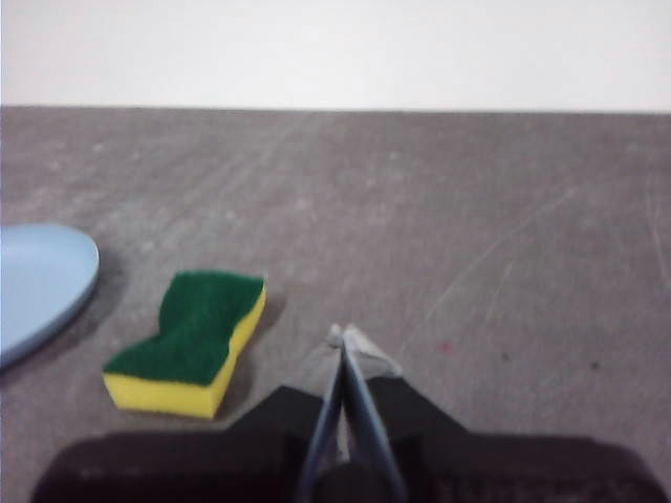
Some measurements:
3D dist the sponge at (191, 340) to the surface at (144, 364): 1 inch
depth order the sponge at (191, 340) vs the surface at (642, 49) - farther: The surface at (642, 49)
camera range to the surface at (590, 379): 11 inches
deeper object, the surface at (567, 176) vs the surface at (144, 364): The surface at (567, 176)
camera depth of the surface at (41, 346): 13 inches
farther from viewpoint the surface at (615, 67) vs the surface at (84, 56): The surface at (84, 56)
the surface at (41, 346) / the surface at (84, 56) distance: 27 inches
